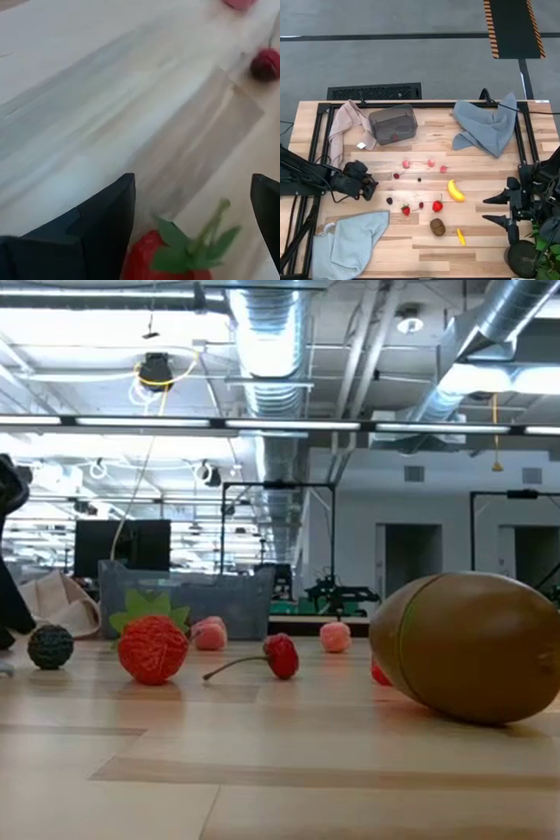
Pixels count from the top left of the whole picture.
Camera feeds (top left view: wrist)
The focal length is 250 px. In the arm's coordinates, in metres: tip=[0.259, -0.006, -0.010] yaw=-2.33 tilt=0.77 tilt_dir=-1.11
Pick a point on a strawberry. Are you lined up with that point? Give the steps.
Strawberry: at (167, 255)
Spot straight below the gripper: (192, 186)
Gap right in the image ≈ -0.010 m
Gap up in the image ≈ -0.027 m
Image right, in the arm's axes = (cos(yaw), sin(yaw)) = (cos(-2.33), sin(-2.33)) = (-0.688, -0.725)
Image up, in the arm's axes = (-sin(yaw), cos(yaw)) = (0.725, -0.688)
Move = gap right · image right + gap up · image up = -0.010 · (-0.688, -0.725) + (-0.027) · (0.725, -0.688) = (-0.013, 0.026) m
Target = tip + move = (0.259, -0.006) + (-0.013, 0.026) = (0.246, 0.020) m
Distance to move = √((-0.013)² + 0.026²) = 0.029 m
Lined up (within 0.02 m)? 0.029 ≥ 0.02, so no
